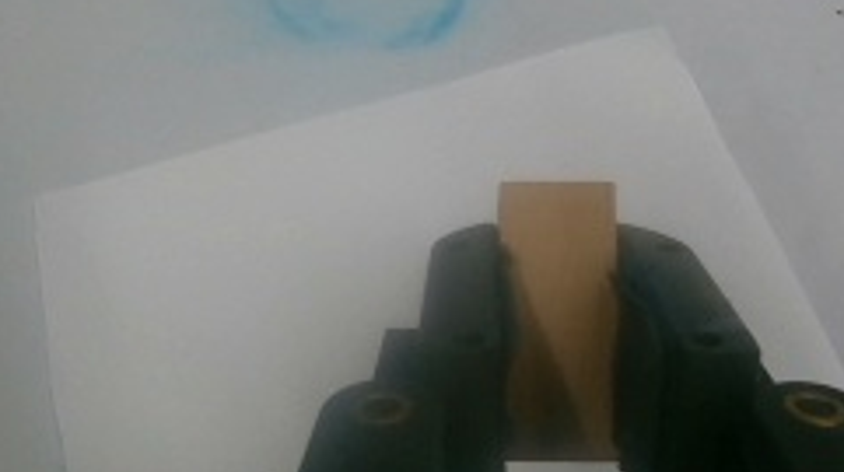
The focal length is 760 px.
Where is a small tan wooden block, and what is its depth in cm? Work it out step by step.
Pixel: (558, 215)
Opposite edges: (556, 182), (564, 458)
Span in pixels = √((564 − 556)² + (458 − 182)²) = 276 px
True span ≈ 3.7 cm
Depth = focal length × true span / span in pixels = 760 × 3.7 / 276 = 10.2 cm
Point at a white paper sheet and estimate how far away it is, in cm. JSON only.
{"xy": [232, 260], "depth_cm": 15.6}
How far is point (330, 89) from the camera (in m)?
0.172
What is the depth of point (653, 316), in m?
0.087
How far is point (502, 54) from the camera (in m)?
0.178
